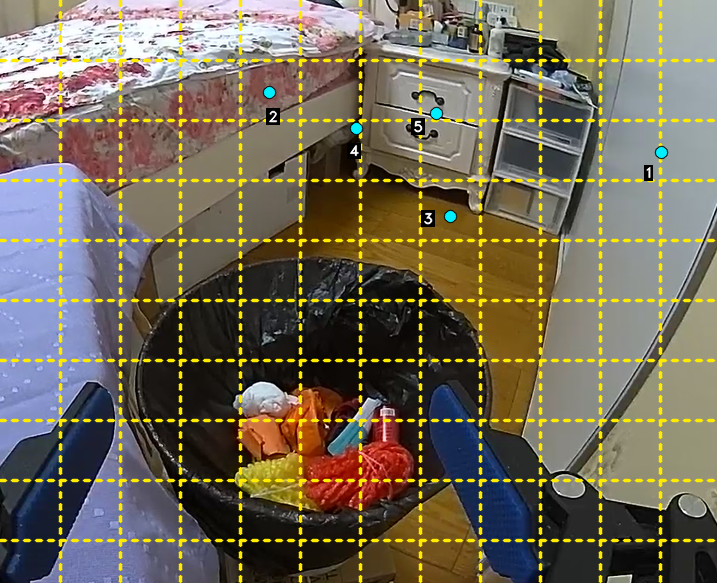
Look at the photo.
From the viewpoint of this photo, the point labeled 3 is 175 centimeters away.
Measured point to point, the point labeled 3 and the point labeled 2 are 84 centimeters apart.
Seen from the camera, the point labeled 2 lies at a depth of 120 centimeters.
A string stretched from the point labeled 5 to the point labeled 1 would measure 120 centimeters.
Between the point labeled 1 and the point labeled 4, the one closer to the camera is the point labeled 1.
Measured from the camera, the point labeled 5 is 164 centimeters away.
